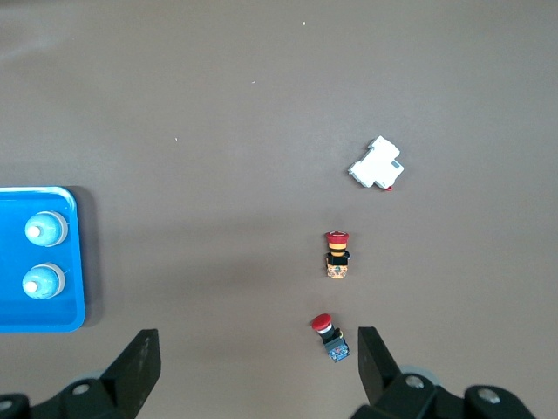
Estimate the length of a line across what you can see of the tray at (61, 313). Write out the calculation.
Physical size ~ 26.4 cm
Opposite edges: (42, 187), (42, 332)
Apparent size = 332 - 187 = 145 px
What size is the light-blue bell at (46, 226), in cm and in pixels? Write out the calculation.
Physical size ~ 6.1 cm
Opposite edges: (46, 211), (46, 246)
Apparent size = 246 - 211 = 35 px
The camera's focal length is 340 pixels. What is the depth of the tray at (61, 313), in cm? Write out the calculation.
Distance = focal length * physical size / apparent size = 340 * 26.4 / 145 = 61.9 cm
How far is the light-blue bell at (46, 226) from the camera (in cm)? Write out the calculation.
Distance = focal length * physical size / apparent size = 340 * 6.1 / 35 = 59.3 cm
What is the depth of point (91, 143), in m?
0.60
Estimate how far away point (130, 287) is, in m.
0.62
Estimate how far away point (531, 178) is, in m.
0.57
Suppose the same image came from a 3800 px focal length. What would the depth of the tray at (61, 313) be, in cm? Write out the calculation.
Distance = focal length * physical size / apparent size = 3800 * 26.4 / 145 = 691.9 cm
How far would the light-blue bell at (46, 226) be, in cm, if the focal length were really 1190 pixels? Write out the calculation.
Distance = focal length * physical size / apparent size = 1190 * 6.1 / 35 = 207.4 cm
